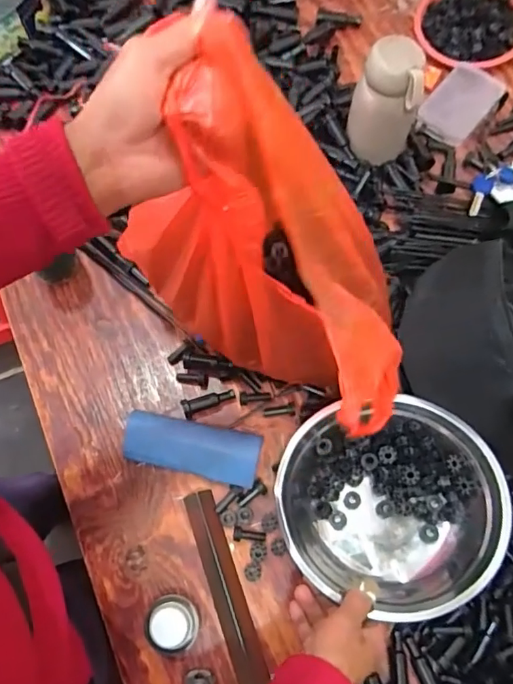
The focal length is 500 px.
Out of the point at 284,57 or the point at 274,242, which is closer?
the point at 274,242

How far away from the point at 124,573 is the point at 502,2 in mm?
961

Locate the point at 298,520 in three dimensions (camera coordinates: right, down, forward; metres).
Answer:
(0.048, 0.211, 0.567)

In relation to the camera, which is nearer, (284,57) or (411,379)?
(411,379)

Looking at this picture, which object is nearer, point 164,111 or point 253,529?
point 164,111

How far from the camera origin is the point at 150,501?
58.2 cm

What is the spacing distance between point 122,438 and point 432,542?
0.38m

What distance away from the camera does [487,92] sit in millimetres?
784

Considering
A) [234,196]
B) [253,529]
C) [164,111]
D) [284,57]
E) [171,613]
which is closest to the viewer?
[164,111]

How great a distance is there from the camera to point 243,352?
0.57m

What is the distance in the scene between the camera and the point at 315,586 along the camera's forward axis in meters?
0.47

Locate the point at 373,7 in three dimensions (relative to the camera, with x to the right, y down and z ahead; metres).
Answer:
(0.174, -0.502, 0.874)

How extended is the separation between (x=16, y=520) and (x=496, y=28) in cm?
91.9

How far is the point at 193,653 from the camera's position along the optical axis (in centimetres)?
51.6

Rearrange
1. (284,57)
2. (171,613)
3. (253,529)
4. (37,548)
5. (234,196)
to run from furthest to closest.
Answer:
(284,57) → (253,529) → (171,613) → (37,548) → (234,196)

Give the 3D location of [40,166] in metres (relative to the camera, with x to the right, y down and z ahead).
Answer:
(-0.133, -0.104, 0.318)

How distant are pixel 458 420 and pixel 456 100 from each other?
1.600ft

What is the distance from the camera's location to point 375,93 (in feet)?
2.16

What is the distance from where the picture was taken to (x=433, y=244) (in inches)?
26.39

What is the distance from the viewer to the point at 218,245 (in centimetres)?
43.6

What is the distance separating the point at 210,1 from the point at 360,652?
1.593 feet

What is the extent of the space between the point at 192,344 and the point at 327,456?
0.22 metres

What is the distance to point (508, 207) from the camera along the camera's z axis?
677mm
